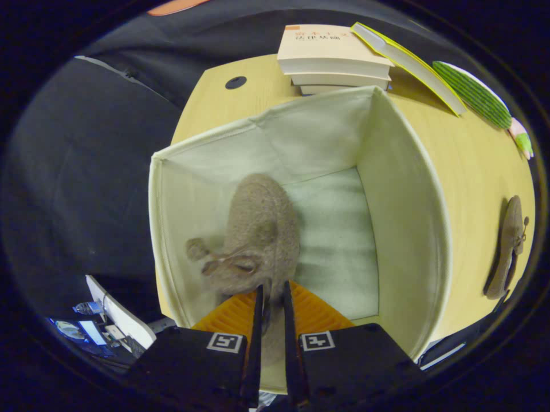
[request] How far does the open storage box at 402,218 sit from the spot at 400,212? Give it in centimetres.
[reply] Approximately 0.7 cm.
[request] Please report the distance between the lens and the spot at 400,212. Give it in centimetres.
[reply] Approximately 14.0 cm.
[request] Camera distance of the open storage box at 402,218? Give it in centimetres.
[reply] Approximately 13.9 cm.
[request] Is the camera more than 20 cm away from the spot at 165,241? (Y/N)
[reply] N.
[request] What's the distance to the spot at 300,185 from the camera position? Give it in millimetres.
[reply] Approximately 267 mm.
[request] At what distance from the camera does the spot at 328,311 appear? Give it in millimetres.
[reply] Approximately 88 mm.
